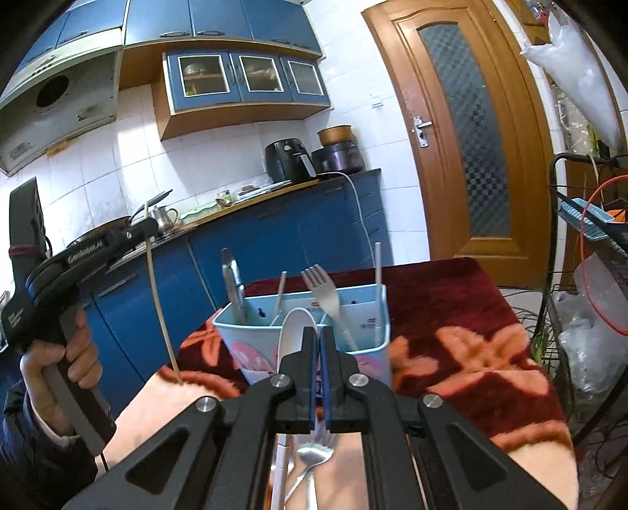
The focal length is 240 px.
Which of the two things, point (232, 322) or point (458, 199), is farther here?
point (458, 199)

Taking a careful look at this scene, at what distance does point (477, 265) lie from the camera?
16.03 inches

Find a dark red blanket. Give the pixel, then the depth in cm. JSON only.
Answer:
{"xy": [451, 306], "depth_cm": 32.4}

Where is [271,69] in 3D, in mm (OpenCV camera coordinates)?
(-260, -1208, 1033)

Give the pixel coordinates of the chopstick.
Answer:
[157, 299]

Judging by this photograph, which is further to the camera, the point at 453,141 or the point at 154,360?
the point at 453,141

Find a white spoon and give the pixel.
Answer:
[294,330]

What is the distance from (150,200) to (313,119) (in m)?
1.360

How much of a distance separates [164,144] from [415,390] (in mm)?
1456

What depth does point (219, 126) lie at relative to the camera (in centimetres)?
116.0

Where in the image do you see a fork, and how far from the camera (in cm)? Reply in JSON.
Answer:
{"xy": [322, 286], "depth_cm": 25.8}

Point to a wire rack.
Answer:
(553, 196)

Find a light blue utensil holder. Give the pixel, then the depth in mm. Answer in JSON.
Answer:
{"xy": [236, 341], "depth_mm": 254}

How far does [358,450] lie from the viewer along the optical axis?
0.173 m

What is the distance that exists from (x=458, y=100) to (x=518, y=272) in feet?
3.331

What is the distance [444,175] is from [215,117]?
1281 mm

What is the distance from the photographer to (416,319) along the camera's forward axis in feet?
1.071

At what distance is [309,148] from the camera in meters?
1.681

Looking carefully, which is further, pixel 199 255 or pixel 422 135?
pixel 422 135

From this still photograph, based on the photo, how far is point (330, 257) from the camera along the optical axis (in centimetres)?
121.7

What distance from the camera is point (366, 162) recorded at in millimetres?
1485

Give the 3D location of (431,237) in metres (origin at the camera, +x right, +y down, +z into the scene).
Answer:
(0.711, -0.214, 1.331)

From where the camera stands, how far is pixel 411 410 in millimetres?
66
